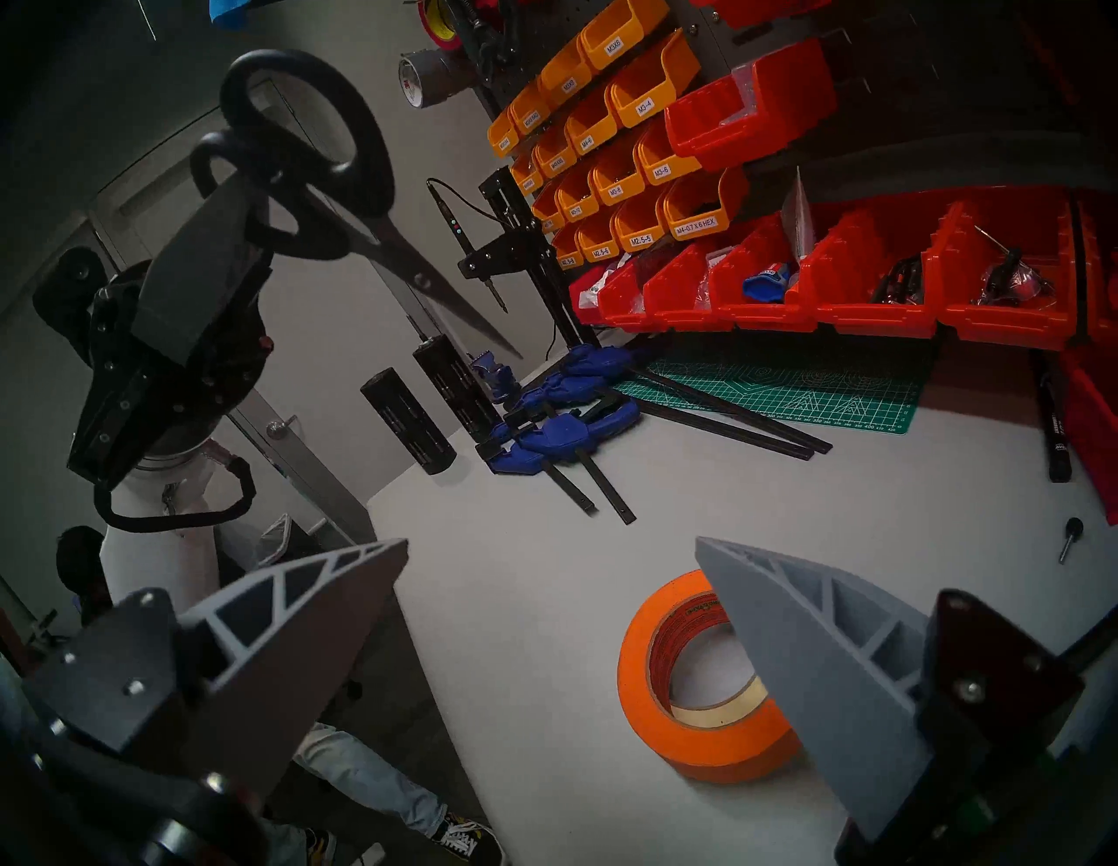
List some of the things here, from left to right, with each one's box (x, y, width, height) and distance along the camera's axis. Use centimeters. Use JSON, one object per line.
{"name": "orange storage bin", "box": [487, 108, 33, 50], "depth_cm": 67.2}
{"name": "orange storage bin", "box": [507, 79, 45, 58], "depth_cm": 59.1}
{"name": "orange storage bin", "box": [531, 181, 35, 52], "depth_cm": 73.4}
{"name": "orange storage bin", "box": [539, 36, 55, 71], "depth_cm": 50.0}
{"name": "orange storage bin", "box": [552, 225, 33, 45], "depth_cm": 74.5}
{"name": "orange storage bin", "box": [555, 165, 45, 58], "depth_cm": 67.5}
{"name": "orange storage bin", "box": [564, 84, 56, 72], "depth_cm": 55.6}
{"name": "orange storage bin", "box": [574, 210, 47, 52], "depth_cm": 69.4}
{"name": "orange storage bin", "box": [578, 0, 91, 71], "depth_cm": 42.8}
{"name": "orange storage bin", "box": [590, 134, 56, 72], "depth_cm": 58.8}
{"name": "orange storage bin", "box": [607, 29, 93, 99], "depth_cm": 47.7}
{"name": "orange storage bin", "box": [612, 188, 55, 65], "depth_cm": 61.2}
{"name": "green cutting mat", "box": [615, 332, 322, 102], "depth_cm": 39.8}
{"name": "orange tape roll", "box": [618, 570, 183, 214], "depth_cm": 17.9}
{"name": "orange storage bin", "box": [636, 114, 65, 72], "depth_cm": 48.3}
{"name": "orange storage bin", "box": [663, 168, 86, 72], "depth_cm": 54.0}
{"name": "red storage bin", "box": [665, 38, 172, 133], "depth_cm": 29.8}

